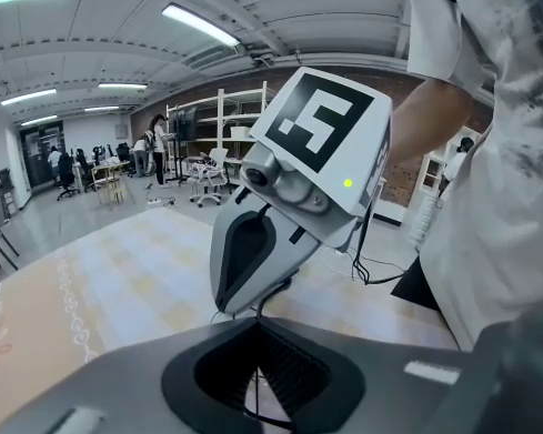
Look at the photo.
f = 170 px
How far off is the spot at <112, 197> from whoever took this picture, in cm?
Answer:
233.2
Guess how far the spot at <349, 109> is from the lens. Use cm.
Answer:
8.1
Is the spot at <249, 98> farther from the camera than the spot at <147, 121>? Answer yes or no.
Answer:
no
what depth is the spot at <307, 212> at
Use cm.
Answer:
11.7
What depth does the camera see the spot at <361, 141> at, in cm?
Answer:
7.9
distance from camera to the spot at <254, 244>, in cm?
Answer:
15.4
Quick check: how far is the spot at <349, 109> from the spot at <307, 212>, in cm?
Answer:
6.9
